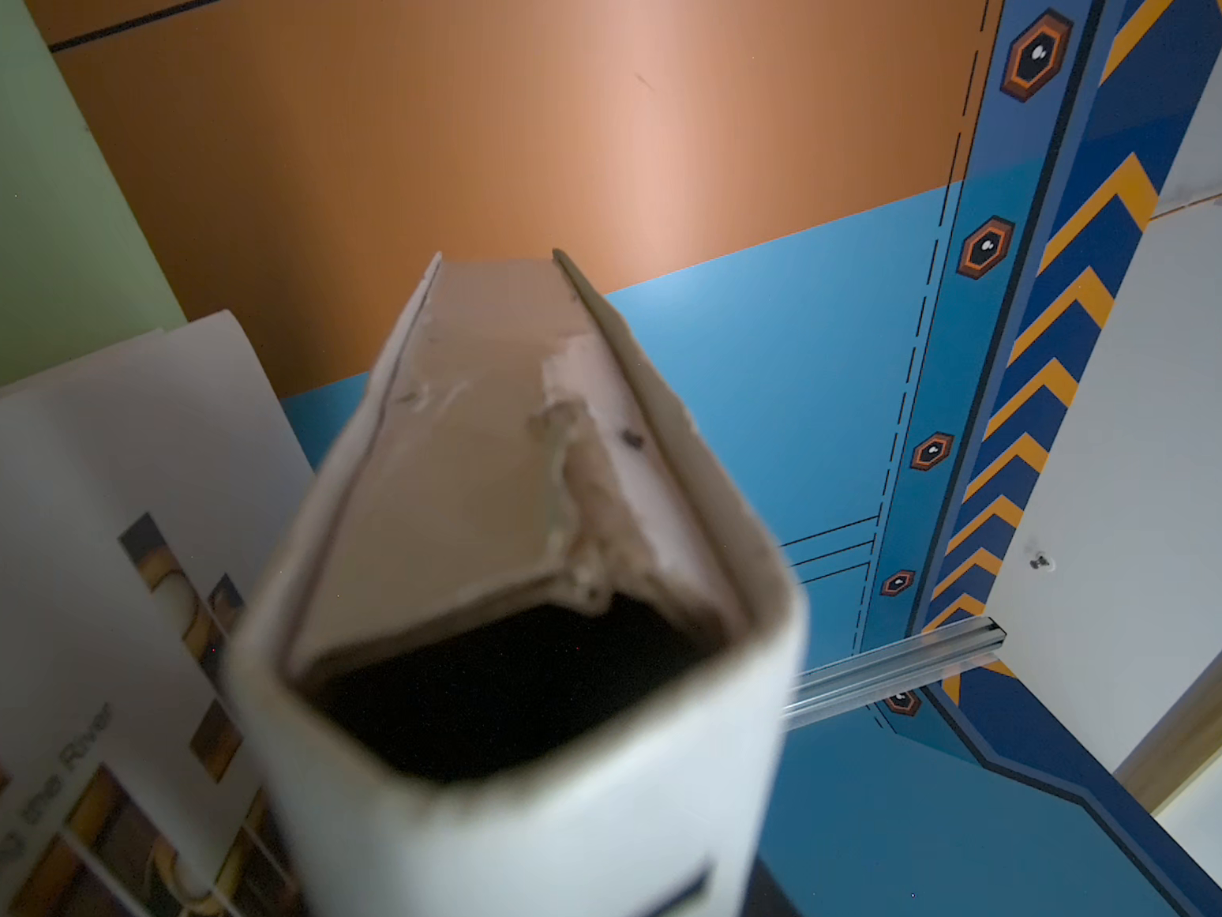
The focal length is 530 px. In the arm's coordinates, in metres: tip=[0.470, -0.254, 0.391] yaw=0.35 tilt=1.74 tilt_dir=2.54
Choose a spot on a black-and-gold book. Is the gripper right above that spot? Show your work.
Black-and-gold book: at (6, 656)
Where the gripper would land: (140, 906)
Offset right in the image ≈ -0.043 m
Offset up in the image ≈ -0.016 m (as if seen from straight overhead; perspective puts the point's pixel above the landing spot)
Image right, in the arm's axes = (cos(yaw), sin(yaw)) = (cos(0.35), sin(0.35)) = (0.939, 0.343)
Image up, in the arm's axes = (-sin(yaw), cos(yaw)) = (-0.343, 0.939)
Move = offset right * image right + offset up * image up = -0.043 * (0.939, 0.343) + (-0.016) * (-0.343, 0.939) = (-0.035, -0.030) m
Goal = tip + move = (0.470, -0.254) + (-0.035, -0.030) = (0.435, -0.284) m
Distance to move = sqrt((-0.035)^2 + (-0.030)^2) = 0.046 m
Lined up (within 0.02 m)? 0.046 >= 0.02, so no
